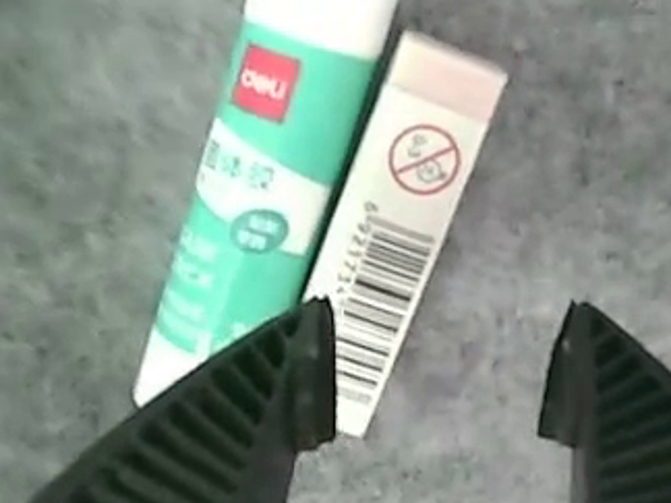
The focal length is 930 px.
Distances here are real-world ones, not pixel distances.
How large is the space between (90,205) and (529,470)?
0.289 ft

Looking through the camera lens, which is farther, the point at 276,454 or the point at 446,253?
the point at 446,253

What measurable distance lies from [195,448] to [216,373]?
0.044ft

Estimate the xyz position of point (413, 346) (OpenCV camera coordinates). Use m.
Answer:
(0.013, 0.016, 0.161)

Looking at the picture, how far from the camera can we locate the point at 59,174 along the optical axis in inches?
6.28

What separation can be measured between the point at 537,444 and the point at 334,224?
0.05 metres

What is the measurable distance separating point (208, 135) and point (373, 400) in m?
0.05

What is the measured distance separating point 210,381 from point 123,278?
5.6 cm

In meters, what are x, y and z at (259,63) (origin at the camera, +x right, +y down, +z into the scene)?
(-0.011, -0.028, 0.136)

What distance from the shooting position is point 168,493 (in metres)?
0.10

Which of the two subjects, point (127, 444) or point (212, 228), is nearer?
point (127, 444)

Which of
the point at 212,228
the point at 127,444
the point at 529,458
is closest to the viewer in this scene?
the point at 127,444

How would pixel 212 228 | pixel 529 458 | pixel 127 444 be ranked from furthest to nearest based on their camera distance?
pixel 529 458 > pixel 212 228 > pixel 127 444

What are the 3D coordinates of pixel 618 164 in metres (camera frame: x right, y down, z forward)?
(0.047, -0.014, 0.150)

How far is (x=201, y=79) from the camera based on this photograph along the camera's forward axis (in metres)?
0.15

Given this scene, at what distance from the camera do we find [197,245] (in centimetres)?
14.5

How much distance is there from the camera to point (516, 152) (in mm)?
152

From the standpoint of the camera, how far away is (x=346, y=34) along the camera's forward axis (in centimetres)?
13.6

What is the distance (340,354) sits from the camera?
154 mm

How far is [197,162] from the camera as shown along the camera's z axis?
0.16 m

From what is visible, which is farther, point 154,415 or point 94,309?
point 94,309

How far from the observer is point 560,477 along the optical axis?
16.5cm

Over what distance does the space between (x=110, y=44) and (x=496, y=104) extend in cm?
6.3
